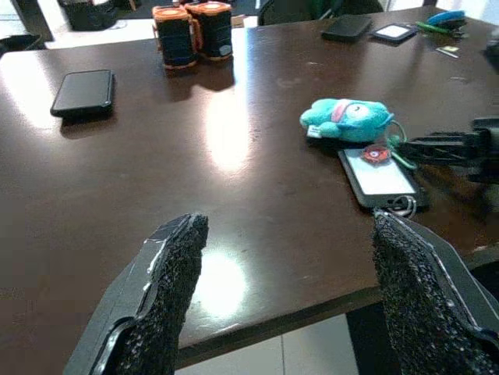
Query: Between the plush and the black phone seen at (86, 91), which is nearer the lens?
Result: the plush
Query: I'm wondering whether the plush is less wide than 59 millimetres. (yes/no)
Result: yes
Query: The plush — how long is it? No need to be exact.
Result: around 97 millimetres
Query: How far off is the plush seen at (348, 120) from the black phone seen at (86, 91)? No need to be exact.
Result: around 366 millimetres
